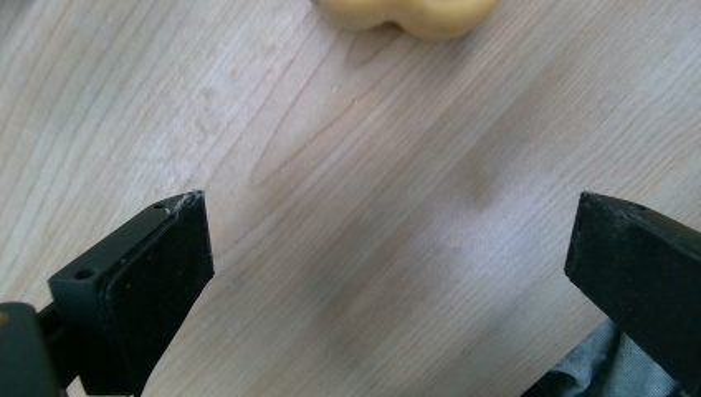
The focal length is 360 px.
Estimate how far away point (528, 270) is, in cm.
12.5
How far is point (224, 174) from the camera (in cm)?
12.0
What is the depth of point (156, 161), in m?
0.120
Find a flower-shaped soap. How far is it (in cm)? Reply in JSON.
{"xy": [437, 20], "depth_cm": 8.8}
